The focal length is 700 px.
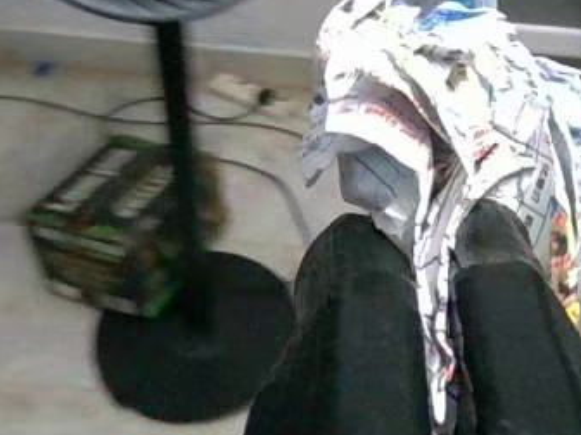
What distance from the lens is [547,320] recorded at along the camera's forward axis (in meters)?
0.067

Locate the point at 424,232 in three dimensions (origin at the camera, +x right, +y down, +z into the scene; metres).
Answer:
(0.016, 0.002, 0.081)

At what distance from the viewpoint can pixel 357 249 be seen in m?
0.075

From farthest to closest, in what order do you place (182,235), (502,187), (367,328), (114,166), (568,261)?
(114,166) > (182,235) > (568,261) > (502,187) > (367,328)

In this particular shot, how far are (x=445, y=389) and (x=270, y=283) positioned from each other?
0.976 m

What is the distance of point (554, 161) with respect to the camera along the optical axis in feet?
0.346

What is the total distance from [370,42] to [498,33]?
29mm

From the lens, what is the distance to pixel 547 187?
103 millimetres

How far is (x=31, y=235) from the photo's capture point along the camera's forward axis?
0.978 meters

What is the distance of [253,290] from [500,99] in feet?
3.099

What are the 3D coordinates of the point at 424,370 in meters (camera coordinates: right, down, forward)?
(0.012, 0.014, 0.065)

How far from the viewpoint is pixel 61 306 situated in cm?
103.4

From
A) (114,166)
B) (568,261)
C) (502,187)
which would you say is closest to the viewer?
(502,187)

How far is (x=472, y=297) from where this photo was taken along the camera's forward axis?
0.070m

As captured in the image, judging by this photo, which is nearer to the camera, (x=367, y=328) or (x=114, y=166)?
(x=367, y=328)

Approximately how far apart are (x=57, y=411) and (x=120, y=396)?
0.257 feet

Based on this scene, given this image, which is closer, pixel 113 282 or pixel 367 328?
pixel 367 328

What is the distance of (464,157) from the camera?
0.278 feet

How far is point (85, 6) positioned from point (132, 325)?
55.2 cm

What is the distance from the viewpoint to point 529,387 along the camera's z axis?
62 millimetres

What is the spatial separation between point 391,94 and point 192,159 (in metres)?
0.730

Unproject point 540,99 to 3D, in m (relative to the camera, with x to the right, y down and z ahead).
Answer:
(0.040, -0.019, 0.109)
